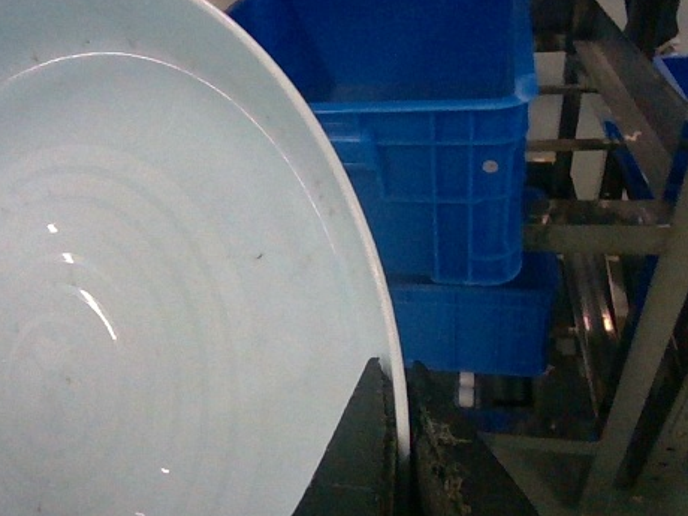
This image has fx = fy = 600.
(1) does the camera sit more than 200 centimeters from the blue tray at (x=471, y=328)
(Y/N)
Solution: N
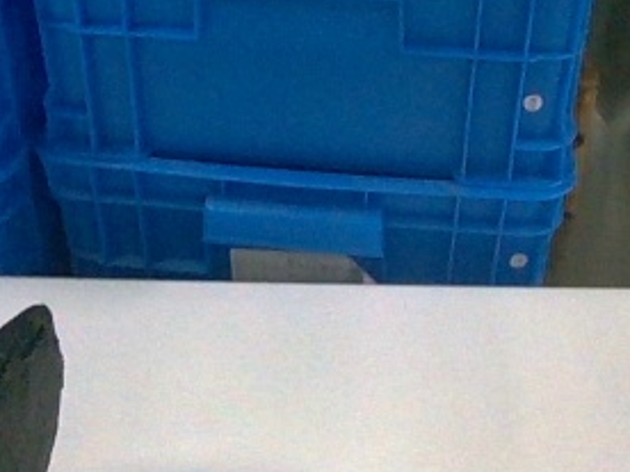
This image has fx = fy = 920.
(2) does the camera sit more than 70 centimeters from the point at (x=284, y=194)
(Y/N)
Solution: N
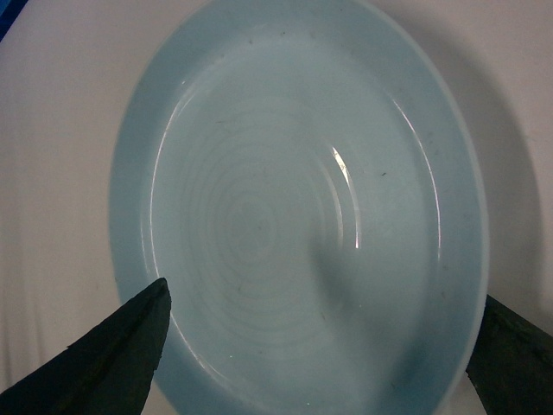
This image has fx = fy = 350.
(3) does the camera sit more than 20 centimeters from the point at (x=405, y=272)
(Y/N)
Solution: N
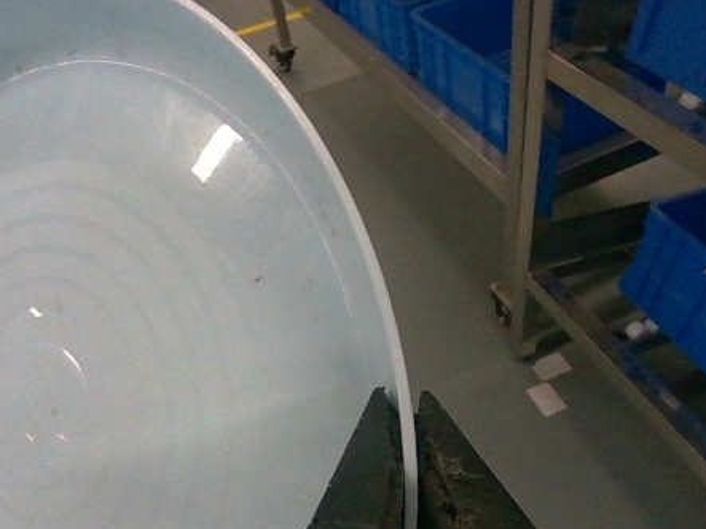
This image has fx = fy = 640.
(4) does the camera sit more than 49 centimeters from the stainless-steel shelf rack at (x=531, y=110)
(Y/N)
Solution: Y
